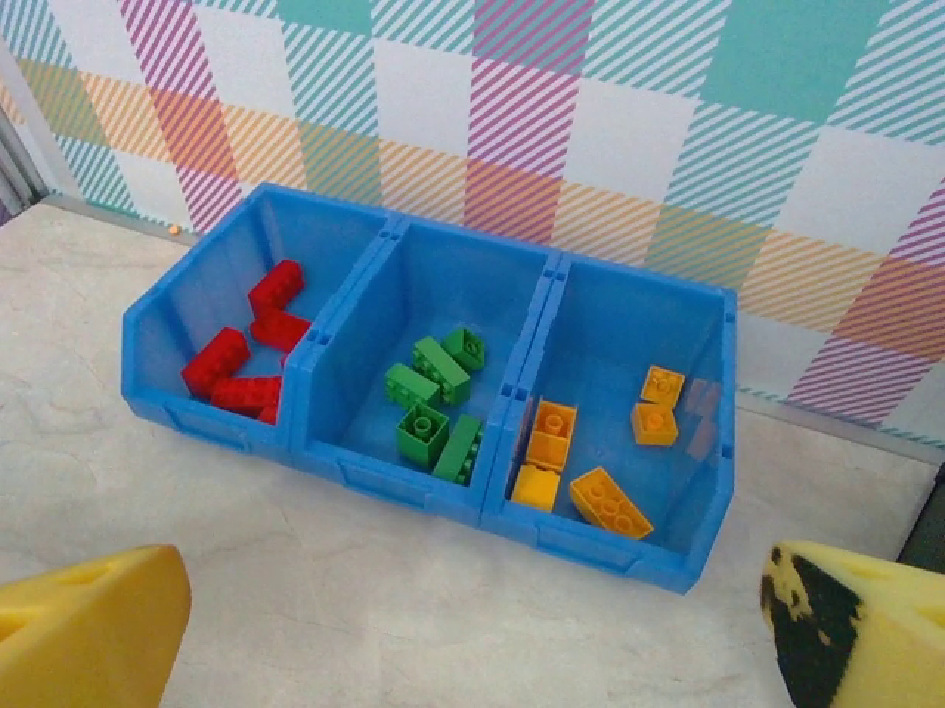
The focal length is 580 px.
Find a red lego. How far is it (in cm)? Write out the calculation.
Position in the image: (225, 354)
Opposite edges: (190, 389), (243, 336)
Size in the image = √((243 - 190)² + (389 - 336)²) = 75 px
Physical size ≈ 6.7 cm
Depth = focal length × physical size / size in the image = 580 × 6.7 / 75 = 51.8 cm
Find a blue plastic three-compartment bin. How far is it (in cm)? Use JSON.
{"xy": [576, 328], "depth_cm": 55.7}
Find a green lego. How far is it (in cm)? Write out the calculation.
Position in the image: (424, 427)
Opposite edges: (408, 458), (435, 411)
Size in the image = √((435 - 408)² + (458 - 411)²) = 54 px
Physical size ≈ 4.5 cm
Depth = focal length × physical size / size in the image = 580 × 4.5 / 54 = 48.3 cm
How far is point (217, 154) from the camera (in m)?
0.620
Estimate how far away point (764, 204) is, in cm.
45.6
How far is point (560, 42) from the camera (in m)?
0.426
